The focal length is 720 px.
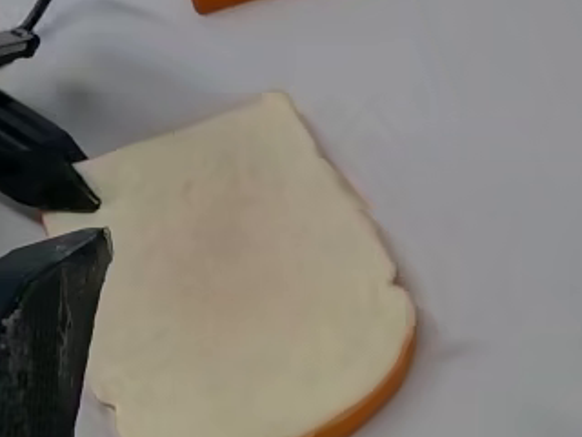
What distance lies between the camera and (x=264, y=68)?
1.082 feet

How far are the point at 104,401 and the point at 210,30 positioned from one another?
0.20m

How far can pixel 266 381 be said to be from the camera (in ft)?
0.73

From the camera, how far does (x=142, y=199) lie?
0.904 feet

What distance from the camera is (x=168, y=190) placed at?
276 mm

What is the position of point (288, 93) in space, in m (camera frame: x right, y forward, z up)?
(-0.001, 0.300, 0.052)

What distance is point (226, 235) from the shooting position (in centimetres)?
26.0

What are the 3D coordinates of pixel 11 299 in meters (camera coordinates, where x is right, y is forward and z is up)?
(-0.028, 0.072, -0.008)

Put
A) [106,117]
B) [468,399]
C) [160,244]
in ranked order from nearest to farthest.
[468,399], [160,244], [106,117]

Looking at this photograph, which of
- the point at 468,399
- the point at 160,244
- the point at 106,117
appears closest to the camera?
the point at 468,399

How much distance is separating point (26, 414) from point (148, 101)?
268mm

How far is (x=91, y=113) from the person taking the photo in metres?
0.33

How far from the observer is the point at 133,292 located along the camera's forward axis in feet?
0.82

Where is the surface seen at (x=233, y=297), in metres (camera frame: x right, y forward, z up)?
(-0.019, 0.243, -0.026)

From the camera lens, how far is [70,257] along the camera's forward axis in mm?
87

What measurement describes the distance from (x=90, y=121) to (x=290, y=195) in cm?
11.3

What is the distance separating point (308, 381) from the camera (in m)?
0.22

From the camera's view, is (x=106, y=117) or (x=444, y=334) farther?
(x=106, y=117)

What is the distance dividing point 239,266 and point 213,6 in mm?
170

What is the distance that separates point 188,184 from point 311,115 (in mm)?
64

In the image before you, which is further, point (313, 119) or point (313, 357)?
point (313, 119)

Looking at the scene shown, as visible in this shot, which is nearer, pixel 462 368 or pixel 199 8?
pixel 462 368

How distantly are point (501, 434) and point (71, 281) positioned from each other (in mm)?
158
